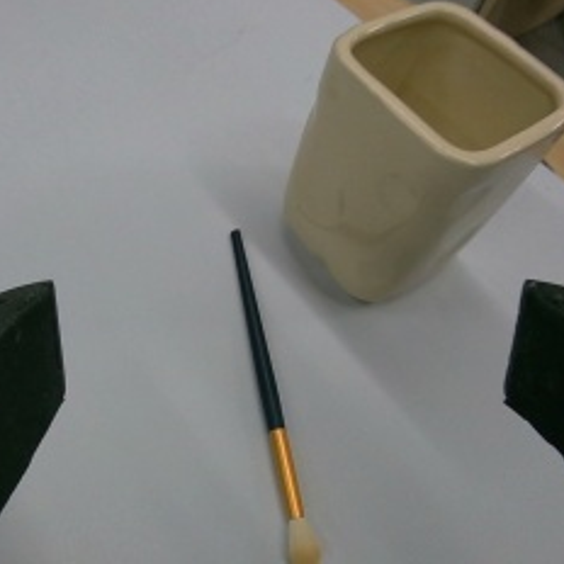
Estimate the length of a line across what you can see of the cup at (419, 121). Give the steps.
Physical size: about 12.5 cm
Opposite edges: (309, 251), (497, 31)
Apparent size = sqrt((497 - 309)^2 + (251 - 31)^2) = 289 px
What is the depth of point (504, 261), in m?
0.296
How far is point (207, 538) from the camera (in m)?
0.199
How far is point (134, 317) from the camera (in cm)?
24.5
